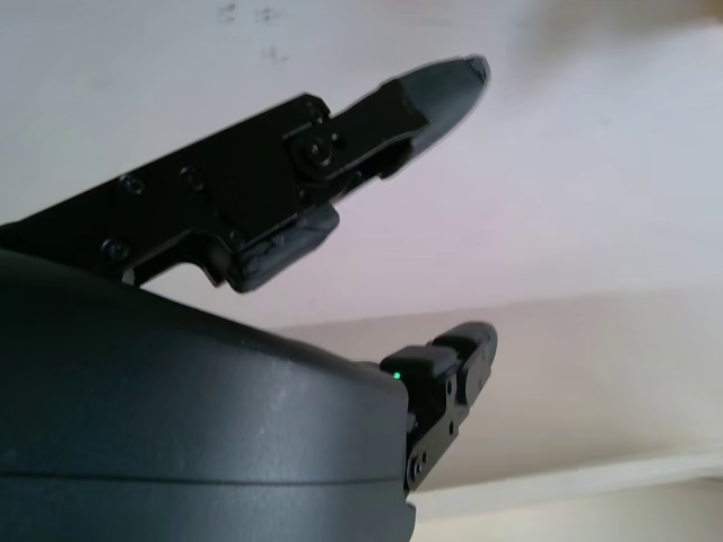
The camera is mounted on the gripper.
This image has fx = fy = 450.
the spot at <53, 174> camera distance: 33.1 centimeters
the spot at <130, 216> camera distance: 7.4 centimeters
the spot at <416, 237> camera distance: 48.3 centimeters
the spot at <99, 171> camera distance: 33.3 centimeters
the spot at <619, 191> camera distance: 45.1 centimeters
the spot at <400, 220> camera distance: 44.9 centimeters
